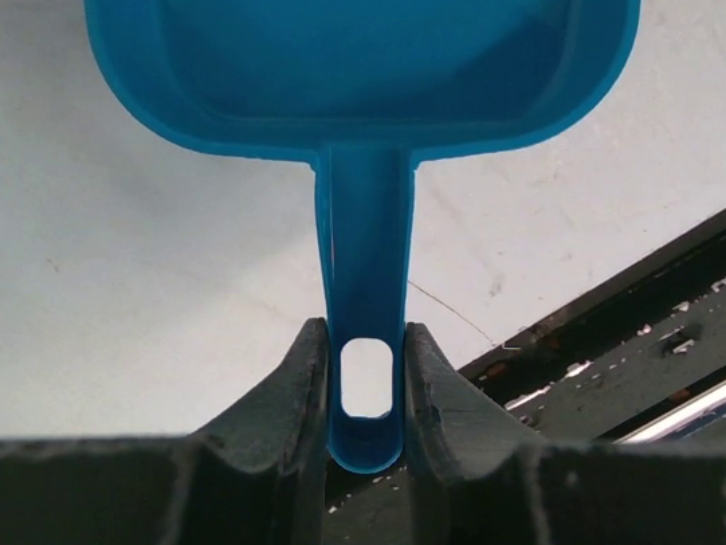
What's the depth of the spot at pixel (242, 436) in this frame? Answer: About 75 millimeters.
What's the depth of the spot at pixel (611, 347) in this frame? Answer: About 229 millimeters.
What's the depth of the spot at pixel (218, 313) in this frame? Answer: About 208 millimeters.
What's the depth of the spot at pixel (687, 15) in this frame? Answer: About 180 millimeters.
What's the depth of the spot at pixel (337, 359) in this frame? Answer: About 111 millimeters.
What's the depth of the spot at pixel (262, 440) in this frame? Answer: About 74 millimeters.
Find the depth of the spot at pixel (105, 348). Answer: About 210 millimeters.
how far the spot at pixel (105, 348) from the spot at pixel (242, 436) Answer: About 155 millimeters.
